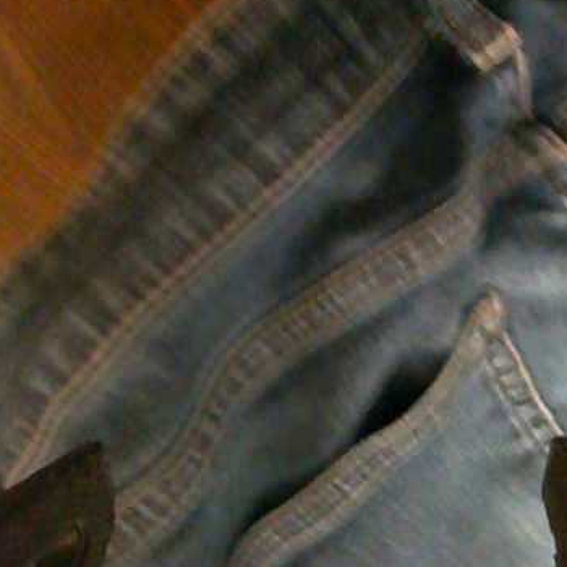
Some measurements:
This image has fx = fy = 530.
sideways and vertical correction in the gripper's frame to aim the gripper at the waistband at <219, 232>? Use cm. left: 2.6 cm and up: 2.8 cm
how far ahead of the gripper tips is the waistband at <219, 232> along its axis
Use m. 0.046 m
